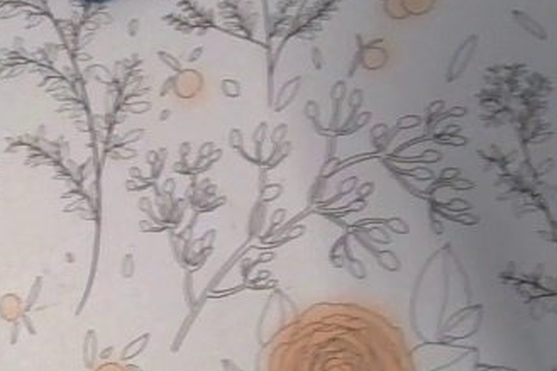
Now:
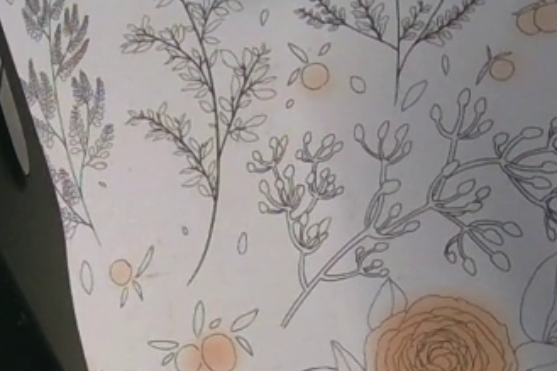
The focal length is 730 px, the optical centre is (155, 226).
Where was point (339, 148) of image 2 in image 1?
[217, 156]
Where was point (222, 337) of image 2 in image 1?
[114, 367]
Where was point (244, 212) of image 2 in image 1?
[127, 233]
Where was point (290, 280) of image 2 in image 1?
[177, 300]
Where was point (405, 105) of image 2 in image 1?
[280, 105]
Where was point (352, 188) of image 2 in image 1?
[234, 197]
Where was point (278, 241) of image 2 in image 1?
[163, 260]
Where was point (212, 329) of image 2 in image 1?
[104, 358]
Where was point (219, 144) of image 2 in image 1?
[97, 164]
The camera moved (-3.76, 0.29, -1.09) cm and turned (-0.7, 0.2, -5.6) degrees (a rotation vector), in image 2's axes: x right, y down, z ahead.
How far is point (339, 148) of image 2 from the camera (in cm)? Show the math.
In image 1: (217, 156)
Lens distortion: small
With the camera's turn undone = (217, 156) rotated by (0.7, -0.2, 5.6) degrees = (221, 153)
Parallax in x = 221 - 339 = -118 px
Pixels from centre = 221 - 155 = 66 px
Depth = (focal length · move right - pixels from centre · move ahead) / parallax = (730 · (-3.76) - 66 · (-1.09)) / (-118) = (-2744.8 - (-71.94)) / (-118) = -2672.86 / (-118) = 22.7 cm
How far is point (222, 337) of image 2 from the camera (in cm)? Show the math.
In image 1: (114, 367)
Lens distortion: small
With the camera's turn undone = (114, 367) rotated by (0.7, -0.2, 5.6) degrees = (98, 353)
Parallax in x = 98 - 222 = -124 px
Pixels from centre = 98 - 155 = -57 px
Depth = (focal length · move right - pixels from centre · move ahead) / parallax = (730 · (-3.76) - (-57) · (-1.09)) / (-124) = (-2744.8 - 62.13) / (-124) = -2806.93 / (-124) = 22.6 cm
